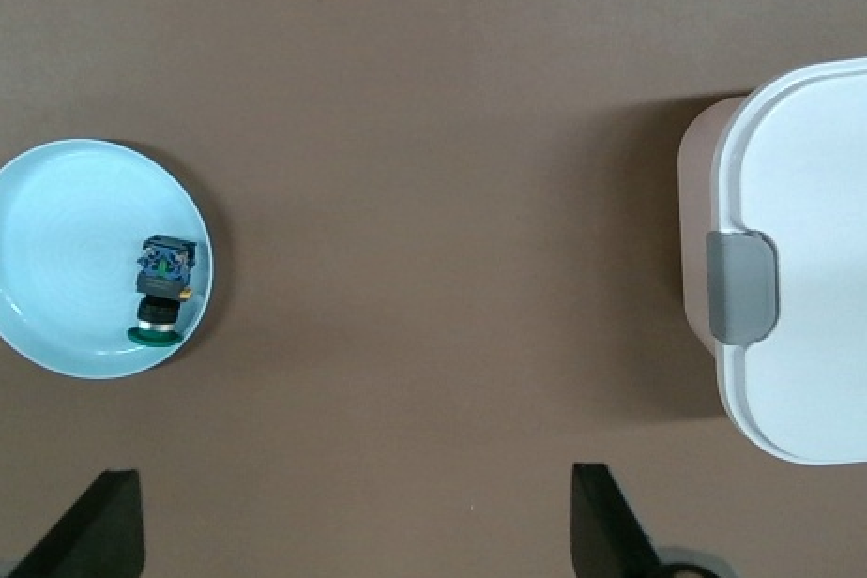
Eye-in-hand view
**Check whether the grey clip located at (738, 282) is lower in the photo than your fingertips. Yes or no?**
No.

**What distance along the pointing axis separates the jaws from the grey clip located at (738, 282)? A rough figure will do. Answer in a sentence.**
The forward distance from the fingertips along the gripper's axis to the grey clip located at (738, 282) is 9 in.

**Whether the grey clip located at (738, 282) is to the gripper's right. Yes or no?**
Yes

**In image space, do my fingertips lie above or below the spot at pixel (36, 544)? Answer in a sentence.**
In the picture, the fingertips are above the spot at pixel (36, 544).

